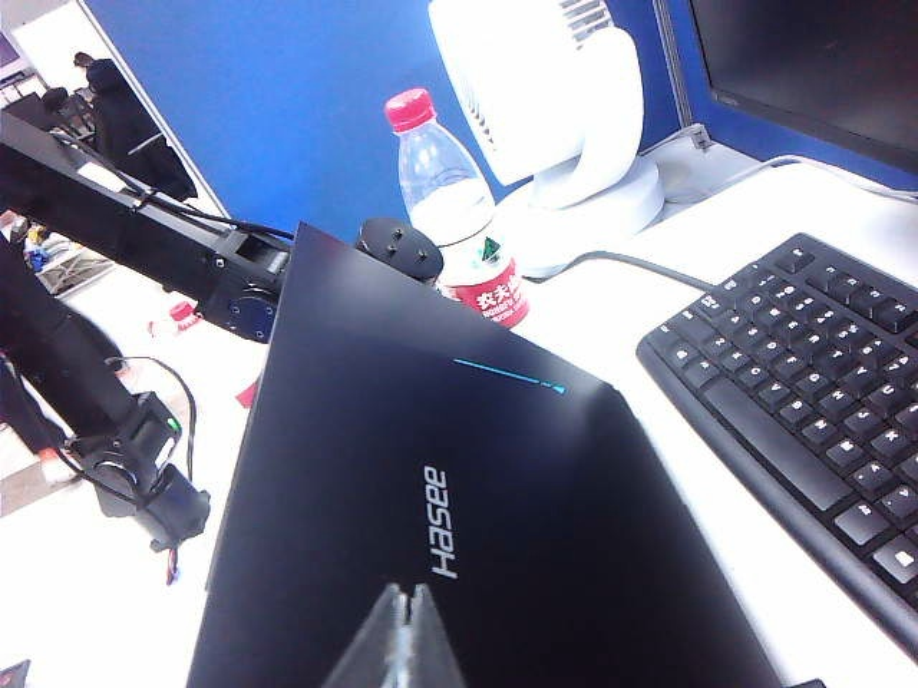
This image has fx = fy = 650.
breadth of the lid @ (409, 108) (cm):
3.0
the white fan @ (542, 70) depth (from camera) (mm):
606
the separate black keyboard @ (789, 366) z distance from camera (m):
0.385
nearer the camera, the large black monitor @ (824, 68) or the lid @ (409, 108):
large black monitor
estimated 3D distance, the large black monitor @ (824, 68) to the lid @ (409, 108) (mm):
240
